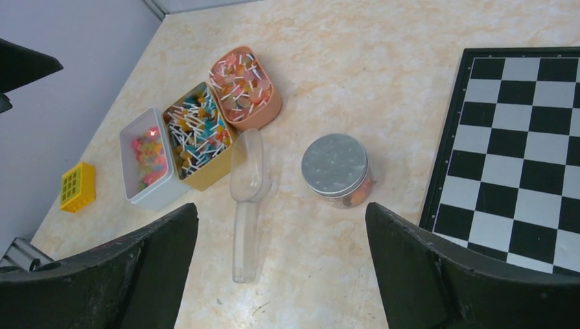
**How far is the white tub seen at (134, 196) from where the picture was taken?**
approximately 0.532 m

**Depth estimate for the small yellow crate seen at (77, 186), please.**
approximately 0.643 m

**Compared to the jar seen at (335, 166), how much farther from the lens is point (142, 188)?**
approximately 0.195 m

**How far into the scene is point (481, 117), counting from the camera?**
approximately 0.366 m

**Estimate the distance between the camera and point (396, 245).**
approximately 0.108 m

**Determine the distance from the white tub seen at (134, 196) to the jar seen at (335, 166).**
approximately 0.379 m

**Which of point (390, 112) or point (512, 152) is the shorter distance from the camera?**
point (512, 152)

**From the camera, how far is point (518, 60)?**
approximately 0.377 m

